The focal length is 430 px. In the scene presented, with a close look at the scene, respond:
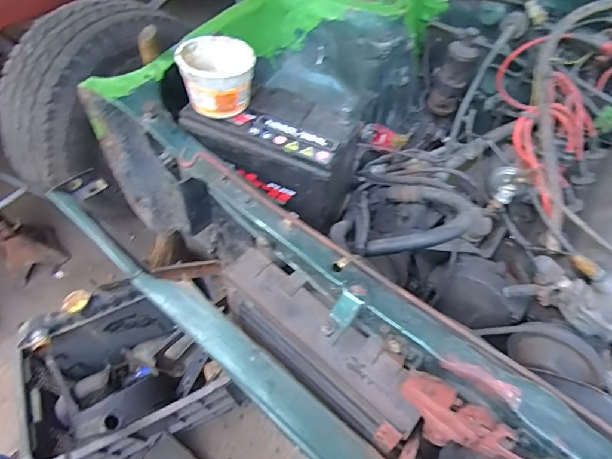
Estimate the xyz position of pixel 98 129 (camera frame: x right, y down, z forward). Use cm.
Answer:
(-33.7, -16.4, 71.3)

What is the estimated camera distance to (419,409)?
44.7 centimetres

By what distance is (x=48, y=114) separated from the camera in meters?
1.26

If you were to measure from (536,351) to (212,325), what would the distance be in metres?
0.46

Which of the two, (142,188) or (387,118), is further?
(387,118)

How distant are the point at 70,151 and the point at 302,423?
122.8cm

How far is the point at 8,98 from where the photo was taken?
129.7cm

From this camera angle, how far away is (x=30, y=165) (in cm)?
138.7

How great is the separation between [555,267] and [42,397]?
1330 mm

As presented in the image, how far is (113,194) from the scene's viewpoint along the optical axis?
4.841ft

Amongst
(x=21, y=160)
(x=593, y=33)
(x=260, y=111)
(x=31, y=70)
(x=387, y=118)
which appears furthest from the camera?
(x=21, y=160)

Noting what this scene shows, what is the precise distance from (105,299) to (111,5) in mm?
909

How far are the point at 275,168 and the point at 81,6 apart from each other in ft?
3.80

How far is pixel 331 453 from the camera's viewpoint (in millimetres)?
519

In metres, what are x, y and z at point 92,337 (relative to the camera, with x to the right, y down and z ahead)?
(-0.582, 0.293, 1.246)

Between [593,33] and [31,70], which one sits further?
[31,70]

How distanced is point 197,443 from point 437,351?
1.12 metres

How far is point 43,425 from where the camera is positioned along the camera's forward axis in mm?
1204

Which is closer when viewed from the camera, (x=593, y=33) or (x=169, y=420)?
(x=593, y=33)

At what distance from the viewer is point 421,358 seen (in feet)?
1.47

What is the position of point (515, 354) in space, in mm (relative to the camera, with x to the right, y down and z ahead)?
(315, 186, 653)

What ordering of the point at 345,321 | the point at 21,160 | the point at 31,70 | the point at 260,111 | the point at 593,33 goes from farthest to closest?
the point at 21,160, the point at 31,70, the point at 593,33, the point at 260,111, the point at 345,321

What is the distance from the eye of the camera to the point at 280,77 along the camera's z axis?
80.8 cm
